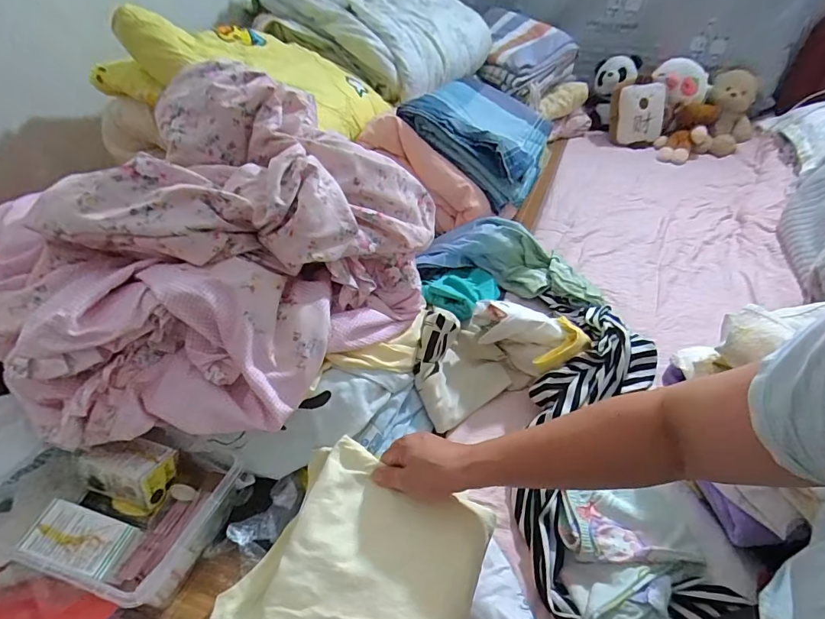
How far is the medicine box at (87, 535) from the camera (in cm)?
42.6
